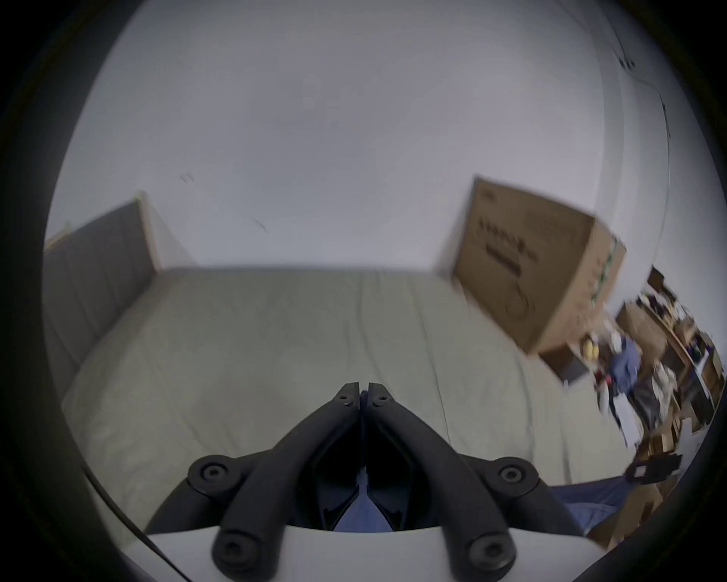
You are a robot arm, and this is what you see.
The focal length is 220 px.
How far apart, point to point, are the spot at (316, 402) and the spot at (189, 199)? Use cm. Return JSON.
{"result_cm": 93.2}

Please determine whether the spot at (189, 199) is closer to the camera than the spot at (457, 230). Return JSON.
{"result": true}

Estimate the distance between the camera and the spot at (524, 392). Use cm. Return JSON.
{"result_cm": 45.2}

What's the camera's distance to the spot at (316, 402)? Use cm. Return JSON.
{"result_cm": 40.3}

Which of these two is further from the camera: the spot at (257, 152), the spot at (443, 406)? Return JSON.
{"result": "spot at (257, 152)"}

